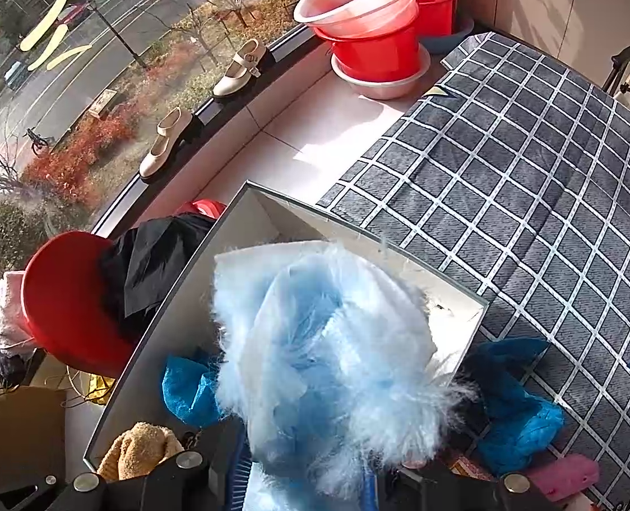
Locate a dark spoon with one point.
Not in frame.
So is the point at column 212, row 187 further from the camera than 110 in, would you say?
No.
What's the range from the camera to the point at column 142, row 351?
9.5 in.
Give a pixel on the blue fluff, and its distance along the optical axis in inches.
column 332, row 371, 3.6 in
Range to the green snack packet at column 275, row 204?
No green snack packet visible.
